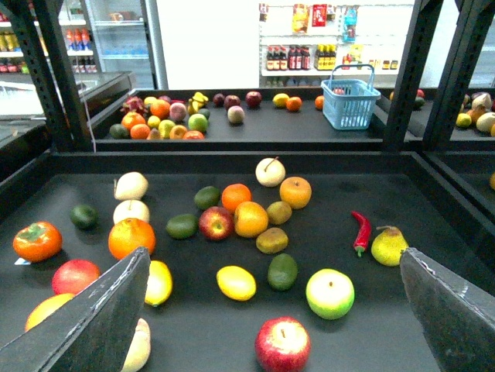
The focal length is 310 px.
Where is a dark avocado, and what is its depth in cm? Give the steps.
Position in the image: (283, 270)
Edge pixels: (276, 290), (288, 254)
Apparent size = sqrt((288 - 276)**2 + (290 - 254)**2) = 38 px
True size ~ 7.5 cm
Distance = focal length * true size / apparent size = 310 * 7.5 / 38 = 61.2 cm
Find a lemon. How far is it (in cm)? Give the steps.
Position in the image: (237, 284)
Edge pixels: (221, 268), (251, 298)
Apparent size = sqrt((251 - 221)**2 + (298 - 268)**2) = 42 px
True size ~ 8.0 cm
Distance = focal length * true size / apparent size = 310 * 8.0 / 42 = 59.0 cm
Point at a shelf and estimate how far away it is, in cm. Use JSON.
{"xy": [332, 193], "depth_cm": 88.7}
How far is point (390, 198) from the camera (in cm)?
86.0
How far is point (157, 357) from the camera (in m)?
0.490
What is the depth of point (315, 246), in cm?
70.3
